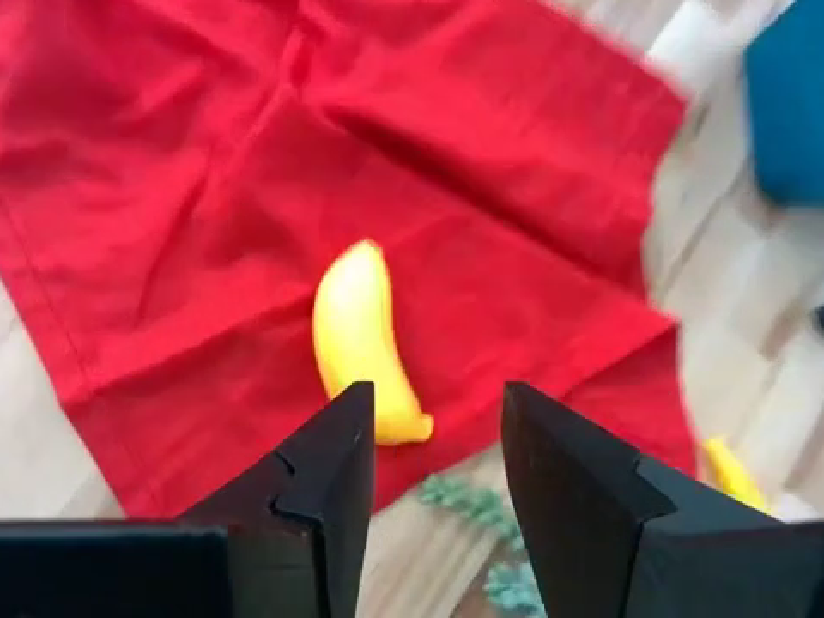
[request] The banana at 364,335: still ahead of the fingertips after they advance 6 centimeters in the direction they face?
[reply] Yes
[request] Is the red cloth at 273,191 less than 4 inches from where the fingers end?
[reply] No
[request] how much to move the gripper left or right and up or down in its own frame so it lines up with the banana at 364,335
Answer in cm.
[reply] left: 2.5, then down: 3.8
